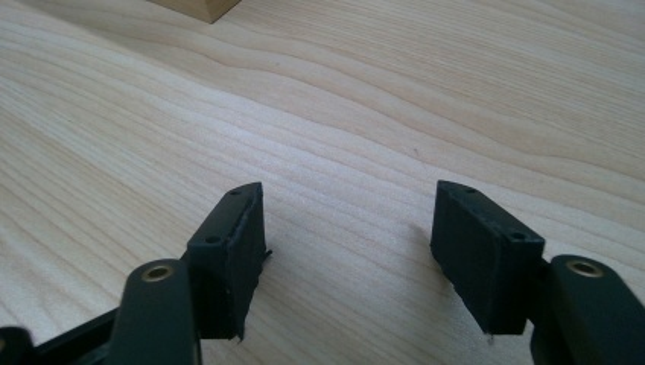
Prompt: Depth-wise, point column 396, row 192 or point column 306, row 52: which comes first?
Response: Looks like point column 396, row 192.

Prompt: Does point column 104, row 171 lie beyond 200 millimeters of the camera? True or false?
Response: false

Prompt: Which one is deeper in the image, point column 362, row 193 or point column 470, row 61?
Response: Point column 470, row 61 is more distant.

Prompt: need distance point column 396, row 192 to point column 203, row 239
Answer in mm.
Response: Somewhere around 75 millimeters.

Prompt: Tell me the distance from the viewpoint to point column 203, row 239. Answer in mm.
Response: Somewhere near 64 millimeters.

